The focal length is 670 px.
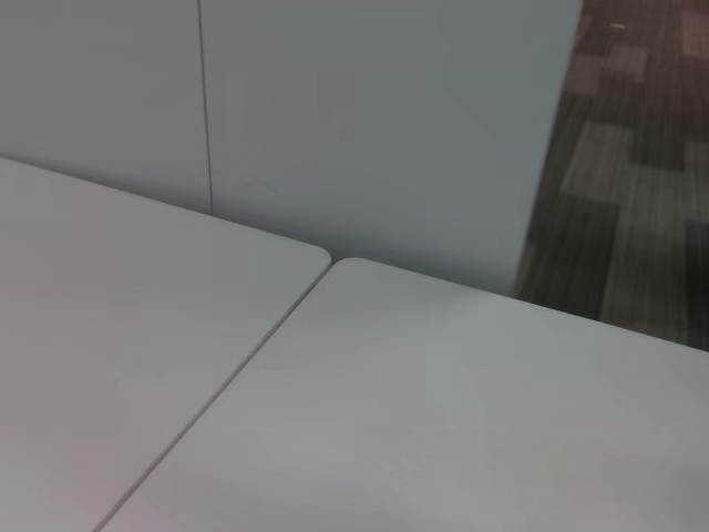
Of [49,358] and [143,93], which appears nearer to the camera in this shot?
[49,358]

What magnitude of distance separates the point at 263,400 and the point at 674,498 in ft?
1.103

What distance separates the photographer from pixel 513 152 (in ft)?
2.271

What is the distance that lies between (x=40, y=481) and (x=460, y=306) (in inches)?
16.78

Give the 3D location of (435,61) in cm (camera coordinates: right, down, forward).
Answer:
(8.8, -20.8, 67.3)

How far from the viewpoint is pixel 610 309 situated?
6.418ft

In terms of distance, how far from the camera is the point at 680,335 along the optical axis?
1.872 meters

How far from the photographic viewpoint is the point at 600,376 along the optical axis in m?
0.638

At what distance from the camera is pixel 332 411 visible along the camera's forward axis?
58.1 cm

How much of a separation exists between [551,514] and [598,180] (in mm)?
2405

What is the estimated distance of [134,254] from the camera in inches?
30.46

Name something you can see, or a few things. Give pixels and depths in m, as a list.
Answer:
- tables (465, 421): 0.579 m
- pale wall (366, 122): 0.735 m
- floor (632, 167): 2.802 m

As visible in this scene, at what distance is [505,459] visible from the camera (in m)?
0.546

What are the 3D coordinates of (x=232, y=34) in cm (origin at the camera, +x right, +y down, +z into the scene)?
(-12.5, -25.7, 74.0)

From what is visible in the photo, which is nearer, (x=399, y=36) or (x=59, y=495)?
(x=59, y=495)

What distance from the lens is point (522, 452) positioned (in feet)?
1.818

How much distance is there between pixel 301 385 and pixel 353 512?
141 mm

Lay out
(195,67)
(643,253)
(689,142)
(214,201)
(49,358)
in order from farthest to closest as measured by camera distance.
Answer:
(689,142) → (643,253) → (214,201) → (195,67) → (49,358)
